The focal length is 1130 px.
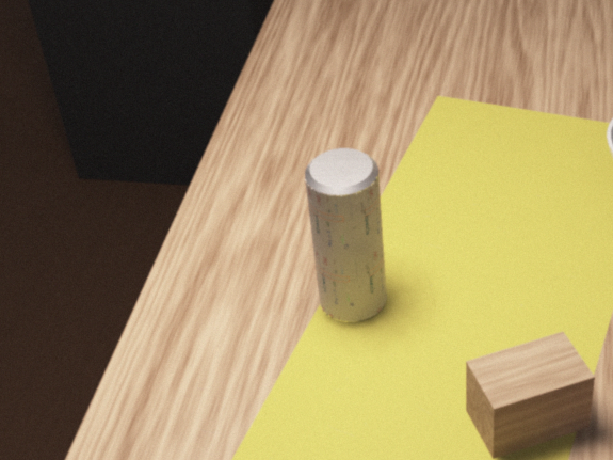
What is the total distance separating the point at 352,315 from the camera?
86.3 cm

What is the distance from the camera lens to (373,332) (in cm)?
86.4

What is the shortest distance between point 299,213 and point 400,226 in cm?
9.0

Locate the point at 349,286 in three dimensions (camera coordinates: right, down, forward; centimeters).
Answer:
(3.2, 4.2, 84.3)

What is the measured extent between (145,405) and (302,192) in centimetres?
26.2

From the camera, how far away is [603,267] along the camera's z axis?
0.894 meters

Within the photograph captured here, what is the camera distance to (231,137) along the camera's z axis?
3.533 ft

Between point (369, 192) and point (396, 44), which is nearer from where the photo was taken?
point (369, 192)

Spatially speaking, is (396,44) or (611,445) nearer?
(611,445)

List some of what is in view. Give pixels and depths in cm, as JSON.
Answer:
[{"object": "can", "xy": [347, 234], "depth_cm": 81.0}, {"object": "block", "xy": [529, 394], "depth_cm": 73.5}]

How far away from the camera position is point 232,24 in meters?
2.079

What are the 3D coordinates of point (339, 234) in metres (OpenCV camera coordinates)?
(0.024, 0.003, 0.810)

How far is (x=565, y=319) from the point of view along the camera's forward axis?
854 mm

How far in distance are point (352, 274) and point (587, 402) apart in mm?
194

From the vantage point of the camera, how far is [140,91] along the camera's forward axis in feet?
7.307

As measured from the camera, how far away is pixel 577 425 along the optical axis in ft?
2.522

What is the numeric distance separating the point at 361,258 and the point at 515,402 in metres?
0.163
